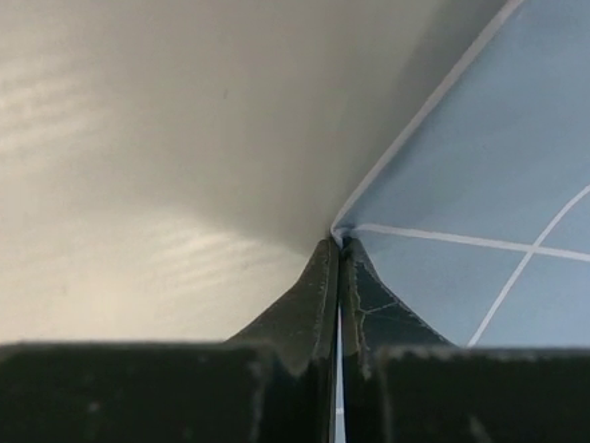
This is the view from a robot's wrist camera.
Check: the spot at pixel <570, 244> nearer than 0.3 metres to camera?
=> Yep
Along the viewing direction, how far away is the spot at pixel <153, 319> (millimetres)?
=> Its depth is about 150 millimetres.
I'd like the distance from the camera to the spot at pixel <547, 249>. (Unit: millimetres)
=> It's 167 millimetres away.
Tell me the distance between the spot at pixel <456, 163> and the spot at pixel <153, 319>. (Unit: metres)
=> They're about 0.094 metres apart.
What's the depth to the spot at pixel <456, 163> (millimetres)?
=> Approximately 140 millimetres.
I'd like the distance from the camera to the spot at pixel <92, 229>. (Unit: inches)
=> Somewhere near 5.1 inches.
